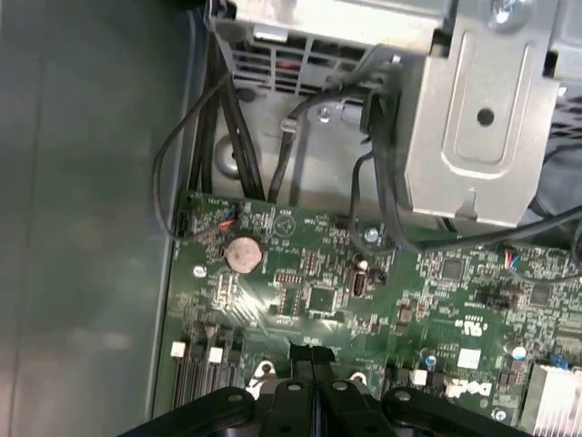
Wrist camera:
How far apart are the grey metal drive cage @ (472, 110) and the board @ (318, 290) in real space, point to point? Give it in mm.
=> 128 millimeters
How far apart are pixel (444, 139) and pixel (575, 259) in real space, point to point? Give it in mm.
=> 150 millimeters
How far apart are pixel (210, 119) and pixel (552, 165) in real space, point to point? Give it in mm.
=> 215 millimeters
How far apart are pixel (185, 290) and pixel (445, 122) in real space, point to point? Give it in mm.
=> 161 millimeters
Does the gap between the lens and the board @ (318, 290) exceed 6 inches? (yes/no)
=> yes
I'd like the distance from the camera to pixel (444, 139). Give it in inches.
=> 4.8 inches
